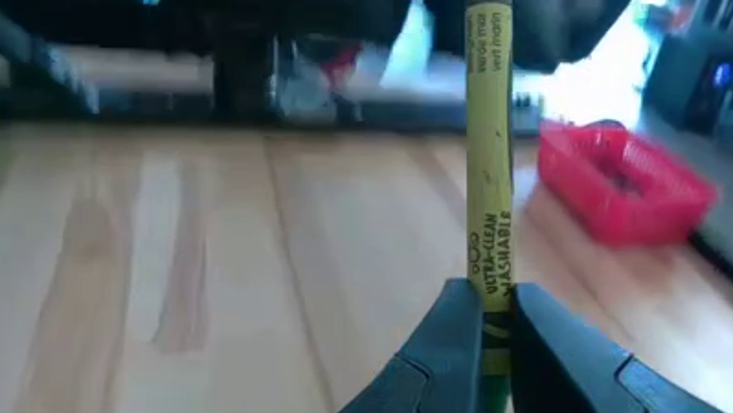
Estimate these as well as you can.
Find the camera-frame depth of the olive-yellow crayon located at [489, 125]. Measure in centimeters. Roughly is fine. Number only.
10

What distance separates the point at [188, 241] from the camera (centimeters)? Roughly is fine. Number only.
43

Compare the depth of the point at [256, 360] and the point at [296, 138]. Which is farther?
point at [296, 138]

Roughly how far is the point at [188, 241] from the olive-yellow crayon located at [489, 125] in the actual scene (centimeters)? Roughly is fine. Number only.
36

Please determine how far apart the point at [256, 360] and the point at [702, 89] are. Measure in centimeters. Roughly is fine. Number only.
351

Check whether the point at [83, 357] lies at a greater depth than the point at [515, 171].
No.

